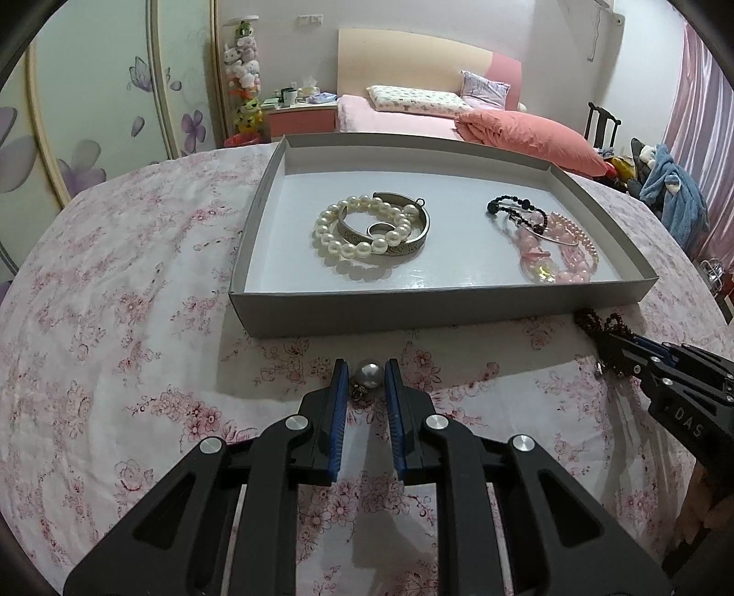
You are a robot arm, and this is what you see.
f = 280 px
- Which one is closer to the lens, point column 320, row 190 or the grey tray at column 413, row 307, in this image?
- the grey tray at column 413, row 307
- Depth to the flowered table at column 137, row 321, please.
- 0.134 metres
- So how far away from us is the silver bead pendant at column 369, row 373 in this picture?
- 0.122 metres
- camera to point column 590, row 278 distance pls
- 0.168 metres
